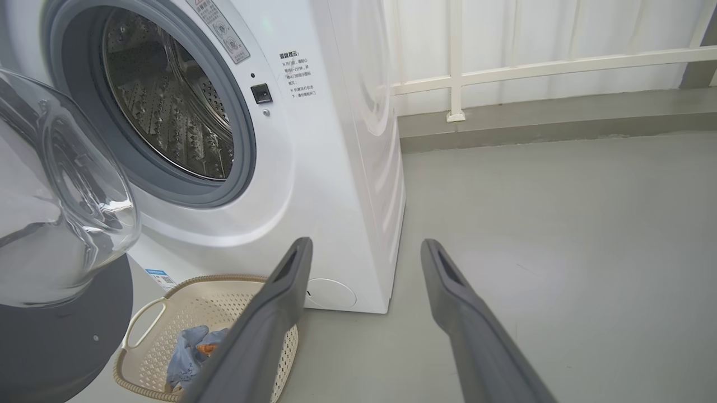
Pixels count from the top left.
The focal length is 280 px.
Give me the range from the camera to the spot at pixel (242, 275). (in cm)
54.4
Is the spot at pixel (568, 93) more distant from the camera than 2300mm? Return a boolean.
false
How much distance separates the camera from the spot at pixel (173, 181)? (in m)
0.490
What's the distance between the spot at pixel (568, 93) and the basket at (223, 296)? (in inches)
54.9
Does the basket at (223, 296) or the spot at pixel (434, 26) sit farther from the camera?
spot at pixel (434, 26)
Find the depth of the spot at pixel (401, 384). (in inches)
17.7
